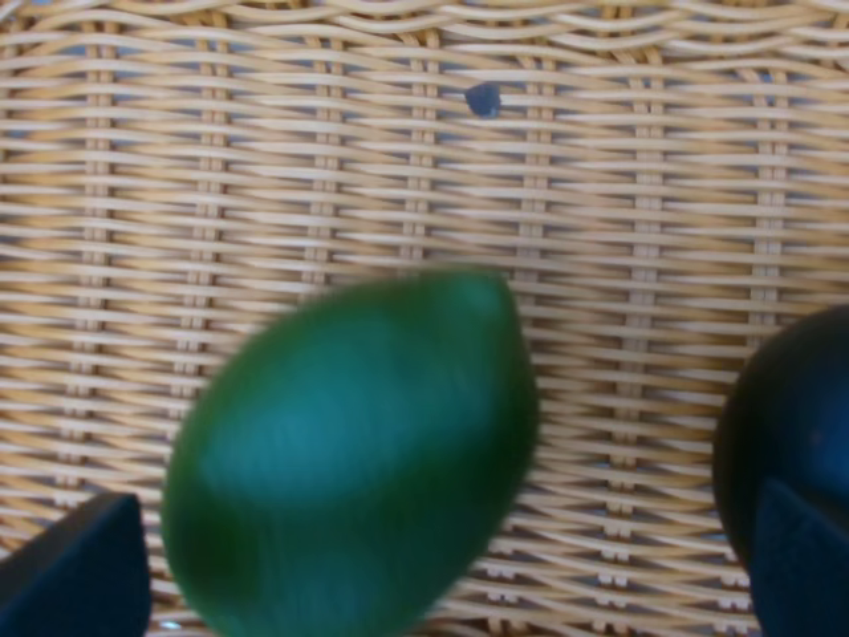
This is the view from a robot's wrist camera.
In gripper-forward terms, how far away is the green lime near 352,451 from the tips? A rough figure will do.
Approx. 1 cm

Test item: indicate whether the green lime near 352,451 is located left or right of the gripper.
Left

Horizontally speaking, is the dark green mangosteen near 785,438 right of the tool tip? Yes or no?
Yes

